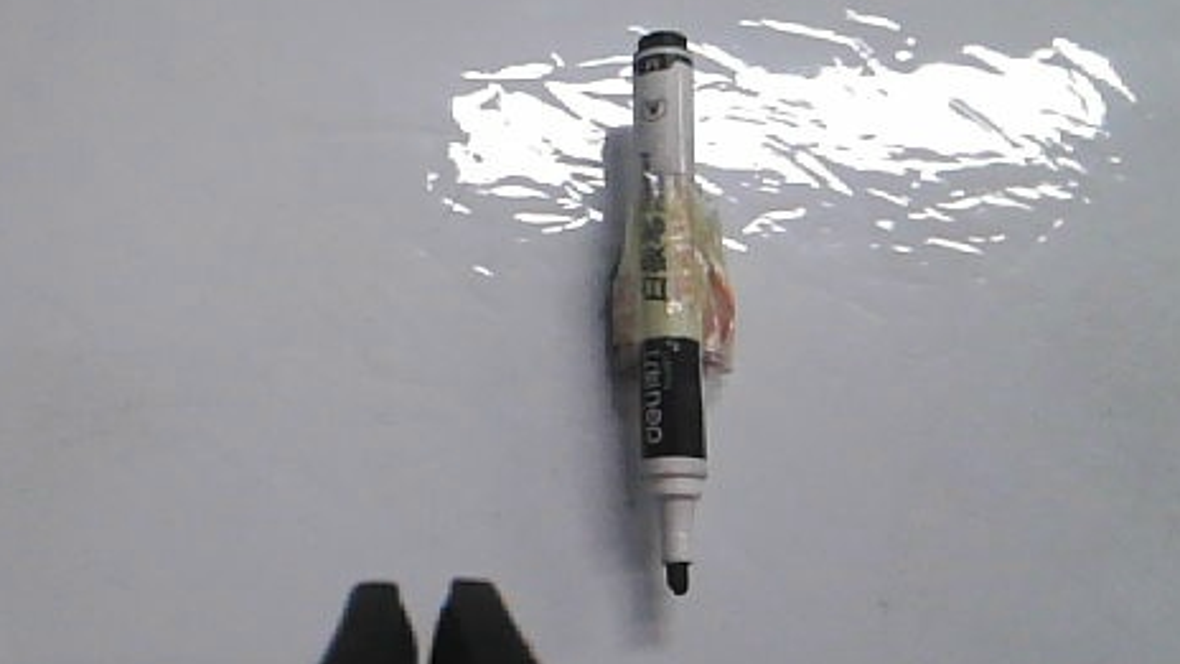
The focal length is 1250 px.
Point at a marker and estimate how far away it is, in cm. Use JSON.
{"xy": [665, 214], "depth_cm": 29.9}
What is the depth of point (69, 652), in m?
0.29
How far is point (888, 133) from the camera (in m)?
0.34
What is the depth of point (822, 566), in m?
0.30
